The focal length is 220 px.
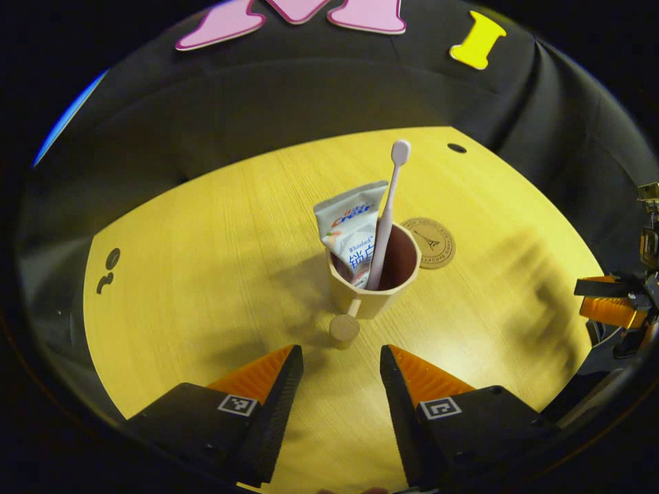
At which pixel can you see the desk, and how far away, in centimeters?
[195,274], 27.6 centimeters

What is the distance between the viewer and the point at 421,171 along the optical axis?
393 mm

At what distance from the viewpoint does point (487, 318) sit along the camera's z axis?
0.740 feet

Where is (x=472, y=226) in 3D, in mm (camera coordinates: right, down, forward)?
(239, -41, 312)

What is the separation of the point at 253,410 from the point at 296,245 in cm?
25.0

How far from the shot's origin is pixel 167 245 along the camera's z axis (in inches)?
12.13

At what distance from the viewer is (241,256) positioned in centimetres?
29.2

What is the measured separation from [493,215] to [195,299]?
51.8 cm

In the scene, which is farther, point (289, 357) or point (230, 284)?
point (230, 284)

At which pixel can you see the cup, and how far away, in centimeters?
(374, 278), 18.6 centimeters

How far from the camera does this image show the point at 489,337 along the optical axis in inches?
8.22

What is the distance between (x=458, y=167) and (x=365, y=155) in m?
0.219

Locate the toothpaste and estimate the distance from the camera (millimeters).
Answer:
(351, 230), 145 millimeters

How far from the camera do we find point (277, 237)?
0.308 meters

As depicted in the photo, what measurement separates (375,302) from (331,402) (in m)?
0.146

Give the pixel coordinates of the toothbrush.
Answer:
(388, 213)

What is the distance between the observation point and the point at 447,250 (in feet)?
0.943

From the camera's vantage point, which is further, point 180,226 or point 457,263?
point 180,226

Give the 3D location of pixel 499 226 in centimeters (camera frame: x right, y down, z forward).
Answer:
(30.6, -4.5, 31.1)

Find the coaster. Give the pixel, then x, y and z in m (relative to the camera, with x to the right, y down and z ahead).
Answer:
[430, 242], at (0.146, -0.008, 0.295)

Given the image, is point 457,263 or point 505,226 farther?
point 505,226

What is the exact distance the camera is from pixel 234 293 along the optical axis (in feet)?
0.855
